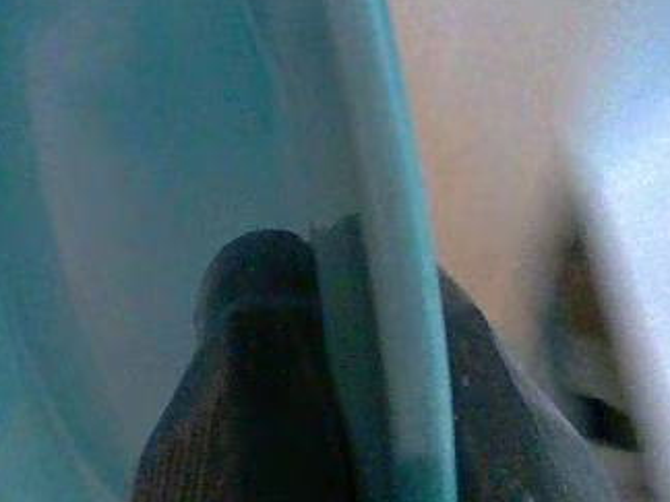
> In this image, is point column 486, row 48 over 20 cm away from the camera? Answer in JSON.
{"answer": true}
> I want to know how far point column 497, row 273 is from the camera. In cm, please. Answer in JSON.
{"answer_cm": 37.7}
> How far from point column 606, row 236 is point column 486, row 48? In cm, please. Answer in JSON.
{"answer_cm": 8.9}
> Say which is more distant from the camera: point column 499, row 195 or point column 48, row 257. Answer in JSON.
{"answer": "point column 499, row 195"}
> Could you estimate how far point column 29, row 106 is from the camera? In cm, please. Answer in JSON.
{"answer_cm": 15.9}
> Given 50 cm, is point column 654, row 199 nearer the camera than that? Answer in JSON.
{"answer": true}
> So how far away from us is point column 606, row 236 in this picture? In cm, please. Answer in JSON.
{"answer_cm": 34.1}
